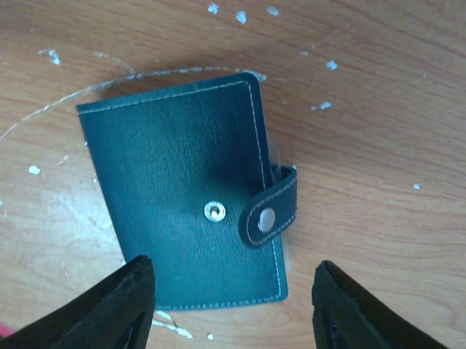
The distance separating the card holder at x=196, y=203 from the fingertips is 0.03m.
